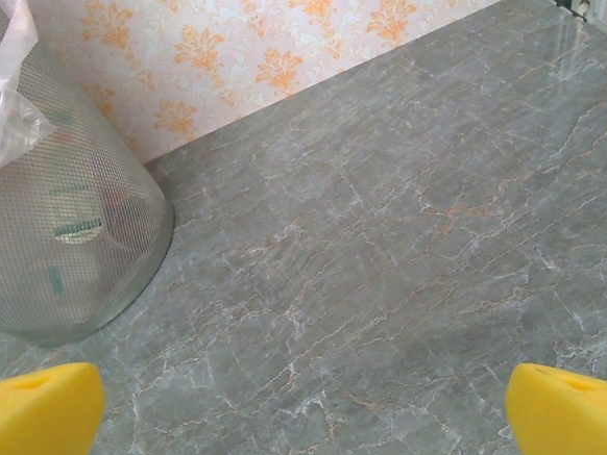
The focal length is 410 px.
Please identify which of the bare table near (404, 223) and the surface at (278, 31) is nearest the camera. bare table near (404, 223)
Please identify which of the surface at (34, 10) and the surface at (366, 236) is nearest the camera. surface at (366, 236)
Please identify which of the surface at (502, 423) and the surface at (119, 179) is nearest the camera. surface at (502, 423)
distance from camera to the surface at (401, 143)? Answer in metres. Just the number. 0.393
What distance separates the surface at (587, 55) from the camera? Answer in metres. Just the number. 0.374
